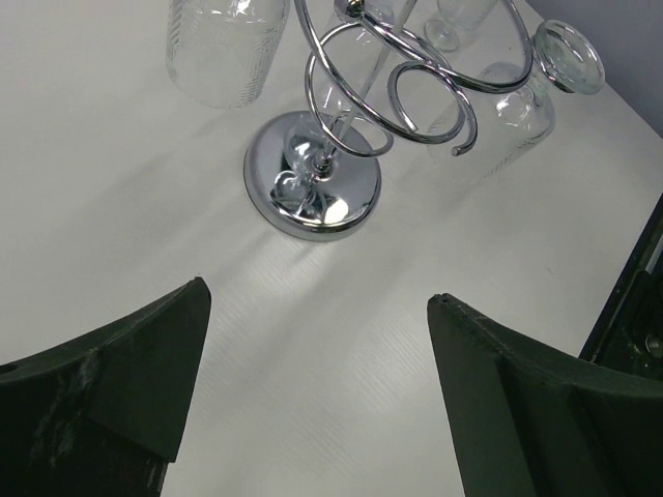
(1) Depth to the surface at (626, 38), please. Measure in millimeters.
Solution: approx. 638 mm
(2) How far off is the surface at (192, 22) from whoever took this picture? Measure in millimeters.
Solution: approx. 229 mm
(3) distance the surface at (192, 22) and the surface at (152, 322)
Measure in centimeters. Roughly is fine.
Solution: approx. 20 cm
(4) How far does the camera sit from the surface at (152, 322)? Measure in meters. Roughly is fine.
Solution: approx. 0.11 m
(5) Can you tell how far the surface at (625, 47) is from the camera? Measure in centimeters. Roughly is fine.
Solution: approx. 64 cm
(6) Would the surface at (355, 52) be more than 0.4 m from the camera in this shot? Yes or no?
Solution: yes
